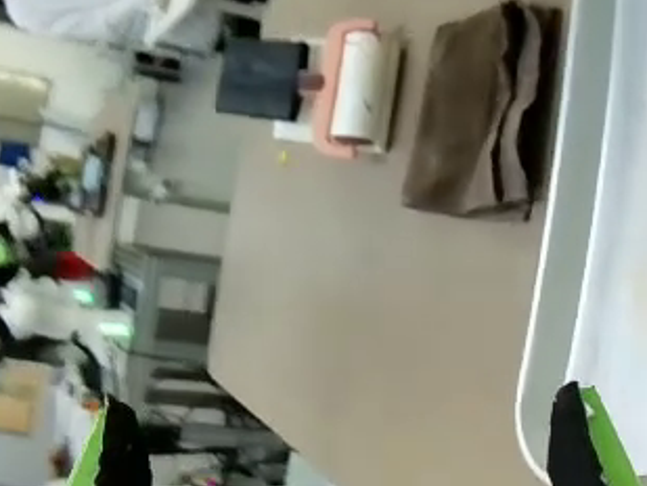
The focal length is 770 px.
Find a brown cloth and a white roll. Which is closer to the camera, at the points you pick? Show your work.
Brown cloth: pixel (476, 156), depth ≈ 58.1 cm
White roll: pixel (361, 68), depth ≈ 71.1 cm
Compare the depths: 58.1 < 71.1
Answer: brown cloth
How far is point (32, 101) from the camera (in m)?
5.82
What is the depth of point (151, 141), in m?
5.63
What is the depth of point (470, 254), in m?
0.58
